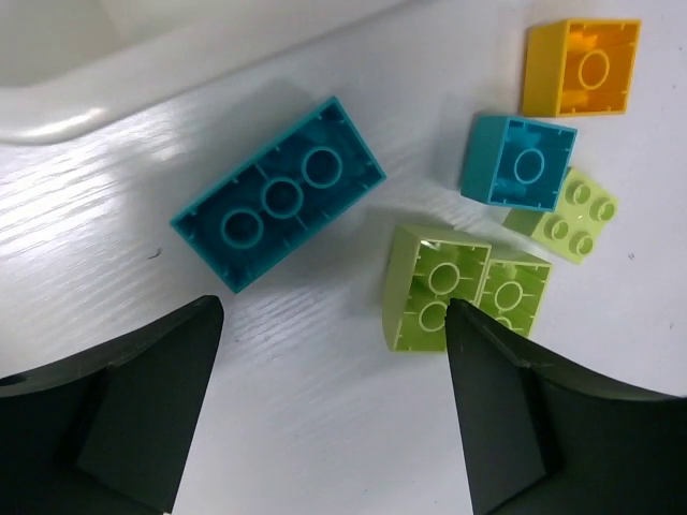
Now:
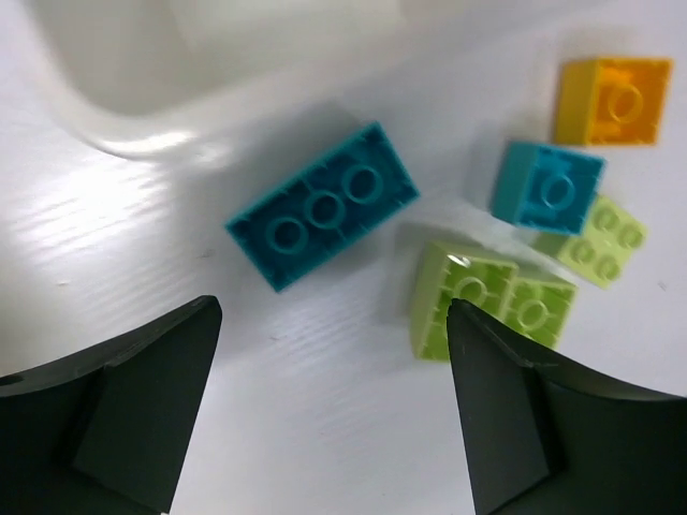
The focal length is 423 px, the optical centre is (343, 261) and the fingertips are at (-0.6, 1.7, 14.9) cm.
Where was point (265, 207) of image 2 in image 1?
[214, 197]
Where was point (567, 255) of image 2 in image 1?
[540, 232]
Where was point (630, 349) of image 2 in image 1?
[604, 323]
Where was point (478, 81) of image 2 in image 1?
[440, 50]
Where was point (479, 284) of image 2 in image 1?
[453, 269]
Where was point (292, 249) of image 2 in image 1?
[248, 243]
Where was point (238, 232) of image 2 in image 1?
[187, 228]
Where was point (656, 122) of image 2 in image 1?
[625, 89]
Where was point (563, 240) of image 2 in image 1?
[536, 217]
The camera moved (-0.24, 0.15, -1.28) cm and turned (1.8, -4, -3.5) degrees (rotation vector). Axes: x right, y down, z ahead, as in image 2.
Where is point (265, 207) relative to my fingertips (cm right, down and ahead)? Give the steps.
Match in image 1: (214, 197)
Lens distortion: small
Corrected for the turn = (214, 197) rotated by (-1.8, 4, 3.5) degrees = (250, 205)
Shift in x = 250 - 265 = -15 px
Pixels from centre = 250 - 343 = -93 px
Depth = (focal length · move right - pixels from centre · move ahead) / shift = (423 · (-0.24) - (-93) · (-1.28)) / (-15) = (-101.52 - 119.04) / (-15) = -220.56 / (-15) = 14.7 cm
Right of the camera = (x - centre x) · depth / focal length = (265 - 343) · 14.7 / 423 = -2.7 cm
Down from the camera = (y - centre y) · depth / focal length = (207 - 261) · 14.7 / 423 = -1.9 cm
Offset = (right, down, depth) - fingertips = (-2.7, -1.9, 14.7) - (-0.6, 1.7, 14.9) = (-2.1, -3.6, -0.2) cm
Would the fingertips close on that exact spot? no
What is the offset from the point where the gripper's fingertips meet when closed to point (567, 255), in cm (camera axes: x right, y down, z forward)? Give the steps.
Match in image 1: (540, 232)
Lens distortion: small
Corrected for the turn = (540, 232) rotated by (-1.8, 4, 3.5) degrees = (578, 258)
Shift in x = 578 - 567 = 11 px
Pixels from centre = 578 - 343 = 235 px
Depth = (focal length · move right - pixels from centre · move ahead) / shift = (423 · (-0.24) - 235 · (-1.28)) / 11 = (-101.52 - (-300.8)) / 11 = 199.28 / 11 = 18.1 cm
Right of the camera = (x - centre x) · depth / focal length = (567 - 343) · 18.1 / 423 = 9.6 cm
Down from the camera = (y - centre y) · depth / focal length = (255 - 261) · 18.1 / 423 = -0.3 cm
Offset = (right, down, depth) - fingertips = (9.6, -0.3, 18.1) - (-0.6, 1.7, 14.9) = (10.2, -2.0, 3.2) cm
Would the fingertips close on that exact spot? no
